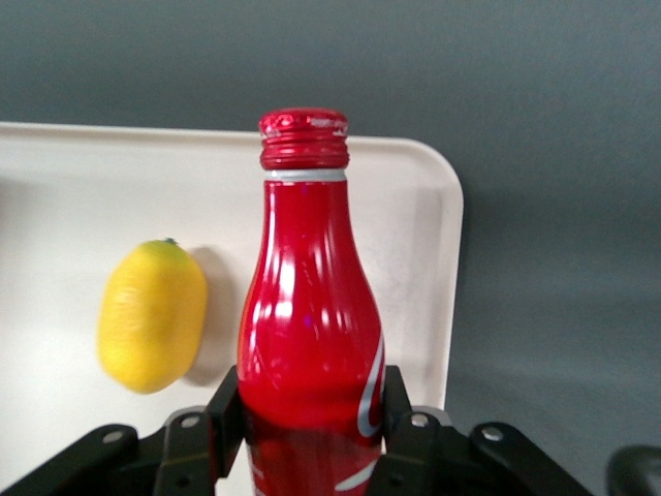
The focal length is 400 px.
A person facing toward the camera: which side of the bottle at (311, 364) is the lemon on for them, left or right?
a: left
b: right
b
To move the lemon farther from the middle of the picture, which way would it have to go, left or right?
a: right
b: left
b
